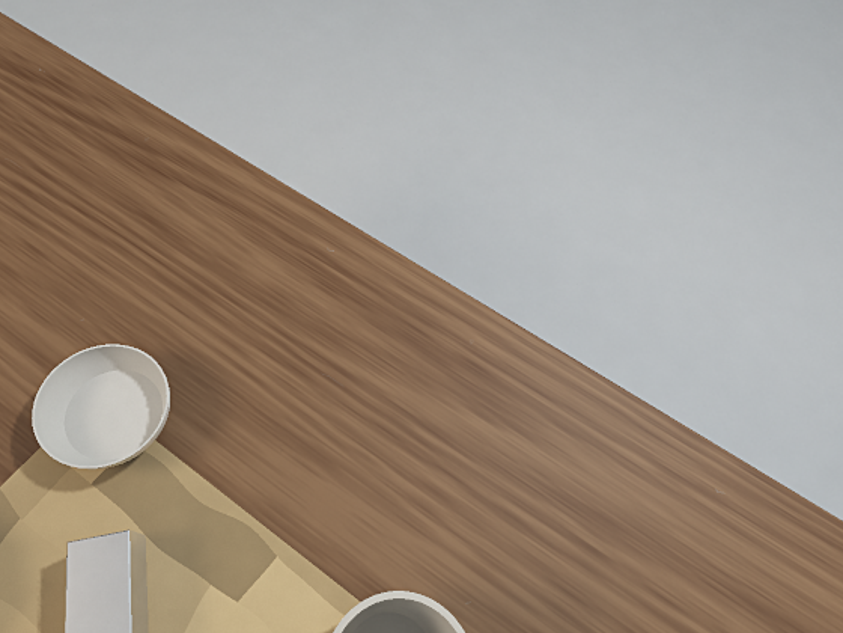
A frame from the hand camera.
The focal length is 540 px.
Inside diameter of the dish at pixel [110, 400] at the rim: 8 cm
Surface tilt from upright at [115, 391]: 90 deg
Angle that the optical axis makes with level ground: 60 deg
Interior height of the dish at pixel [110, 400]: 2 cm
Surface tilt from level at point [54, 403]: 62 deg
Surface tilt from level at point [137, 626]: 89 deg
